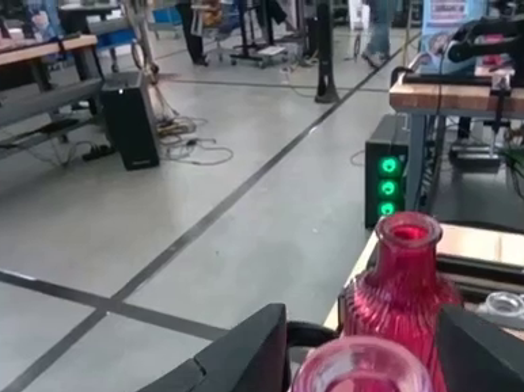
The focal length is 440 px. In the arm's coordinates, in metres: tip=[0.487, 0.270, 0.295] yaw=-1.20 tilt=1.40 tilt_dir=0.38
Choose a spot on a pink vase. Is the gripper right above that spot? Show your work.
Pink vase: at (361, 365)
Going straight down, the gripper lands at: (368, 343)
Offset right in the picture ≈ -0.002 m
Offset up in the picture ≈ -0.006 m
Picture right, in the arm's axes = (cos(yaw), sin(yaw)) = (cos(-1.20), sin(-1.20)) = (0.362, -0.932)
Picture up, in the arm's axes = (-sin(yaw), cos(yaw)) = (0.932, 0.362)
Move = offset right · picture right + offset up · picture up = -0.002 · (0.362, -0.932) + (-0.006) · (0.932, 0.362) = (-0.006, 0.000) m
Goal = tip + move = (0.487, 0.270) + (-0.006, 0.000) = (0.481, 0.270) m
Length of the move = √((-0.006)² + 0.000²) = 0.006 m
Lined up (within 0.02 m)? 0.006 < 0.02, so yes
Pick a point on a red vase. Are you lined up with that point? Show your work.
Red vase: at (395, 296)
Going straight down, the gripper lands at: (368, 343)
Offset right in the picture ≈ 0.018 m
Offset up in the picture ≈ 0.079 m
Picture right, in the arm's axes = (cos(yaw), sin(yaw)) = (cos(-1.20), sin(-1.20)) = (0.362, -0.932)
Picture up, in the arm's axes = (-sin(yaw), cos(yaw)) = (0.932, 0.362)
Move = offset right · picture right + offset up · picture up = 0.018 · (0.362, -0.932) + 0.079 · (0.932, 0.362) = (0.080, 0.012) m
Goal = tip + move = (0.487, 0.270) + (0.080, 0.012) = (0.567, 0.282) m
Length of the move = √(0.080² + 0.012²) = 0.081 m
Lined up (within 0.02 m)? 0.081 ≥ 0.02, so no
